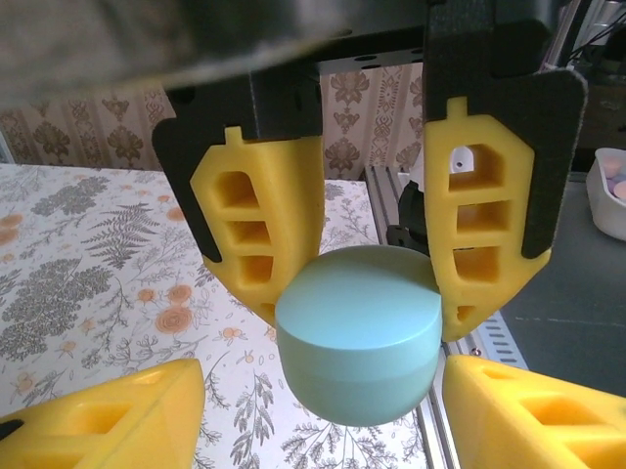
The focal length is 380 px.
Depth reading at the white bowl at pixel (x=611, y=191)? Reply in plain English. Somewhere near 0.663 meters.
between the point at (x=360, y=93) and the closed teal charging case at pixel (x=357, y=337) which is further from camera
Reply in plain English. I think the point at (x=360, y=93).
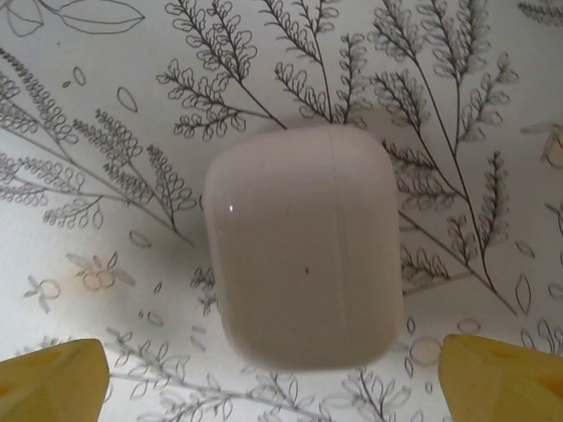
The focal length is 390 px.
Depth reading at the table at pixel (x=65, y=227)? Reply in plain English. Somewhere near 0.105 meters.
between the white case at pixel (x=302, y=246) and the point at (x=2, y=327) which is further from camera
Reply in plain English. I think the point at (x=2, y=327).
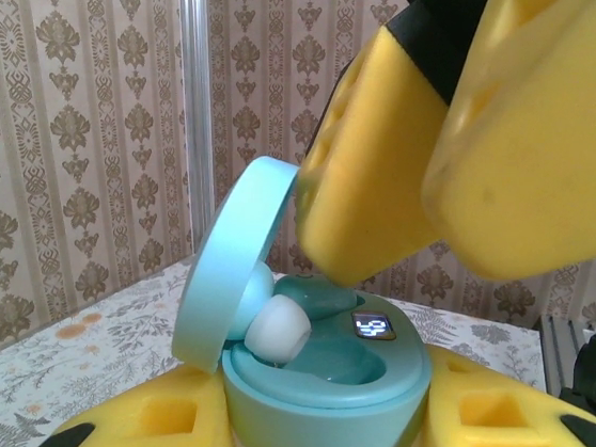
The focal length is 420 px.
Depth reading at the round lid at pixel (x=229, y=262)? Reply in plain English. Somewhere near 0.075 meters.
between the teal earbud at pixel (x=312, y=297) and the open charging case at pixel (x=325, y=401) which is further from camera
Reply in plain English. I think the teal earbud.
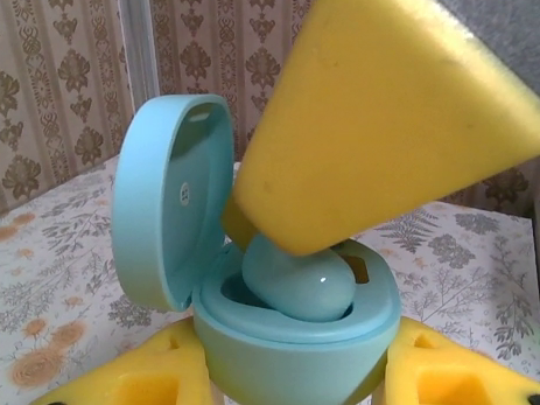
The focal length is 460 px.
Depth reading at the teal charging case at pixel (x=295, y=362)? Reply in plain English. Somewhere near 0.070 meters.
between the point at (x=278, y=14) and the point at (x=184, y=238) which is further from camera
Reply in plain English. I think the point at (x=278, y=14).
